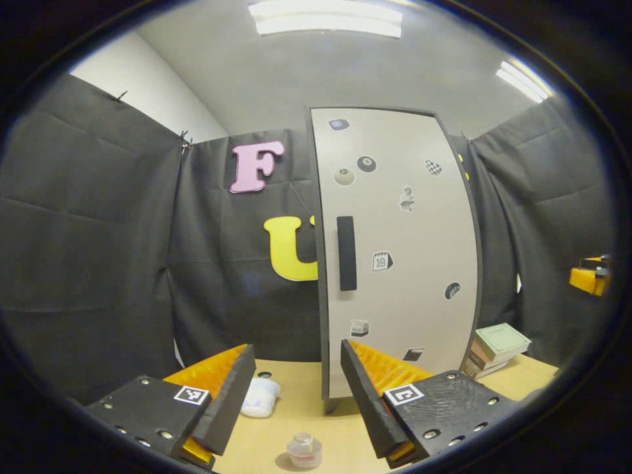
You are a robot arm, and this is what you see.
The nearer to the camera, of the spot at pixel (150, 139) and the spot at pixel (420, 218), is the spot at pixel (420, 218).
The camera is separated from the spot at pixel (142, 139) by 74.2 centimeters.
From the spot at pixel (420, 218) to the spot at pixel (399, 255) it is 10.1 centimeters.
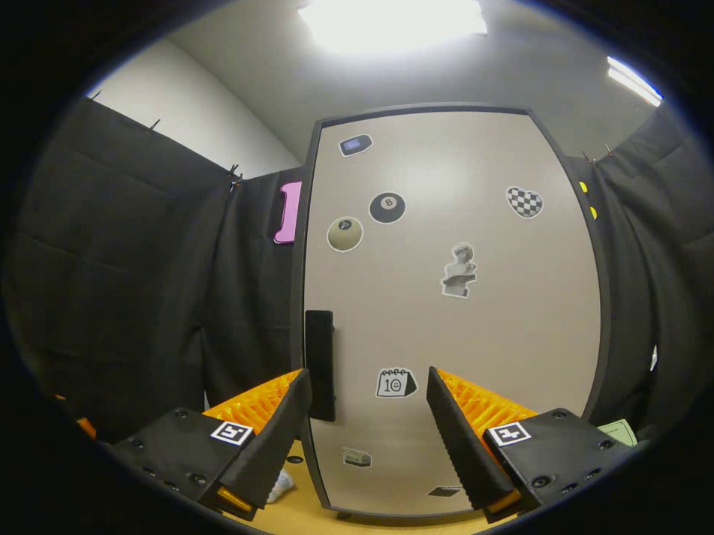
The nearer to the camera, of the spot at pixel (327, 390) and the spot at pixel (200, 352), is the spot at pixel (327, 390).
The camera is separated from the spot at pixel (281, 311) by 80.6 centimeters.
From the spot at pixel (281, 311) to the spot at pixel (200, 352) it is 47.2 centimeters.
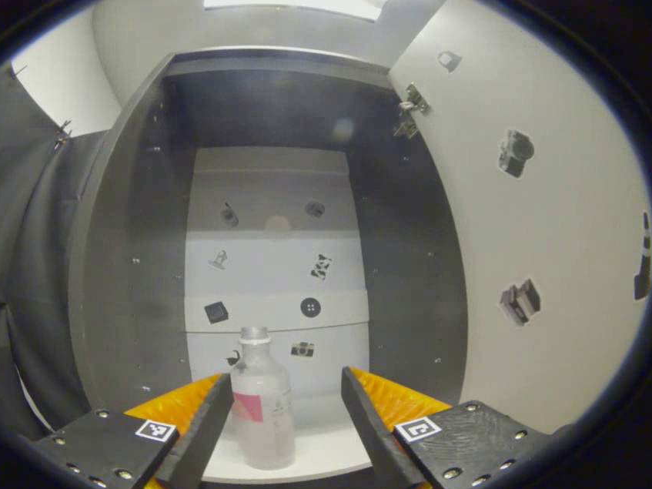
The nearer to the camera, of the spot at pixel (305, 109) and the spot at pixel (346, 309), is the spot at pixel (305, 109).
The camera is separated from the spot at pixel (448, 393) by 24.8 centimeters.
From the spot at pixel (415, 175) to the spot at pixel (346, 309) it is 32.3 centimeters.
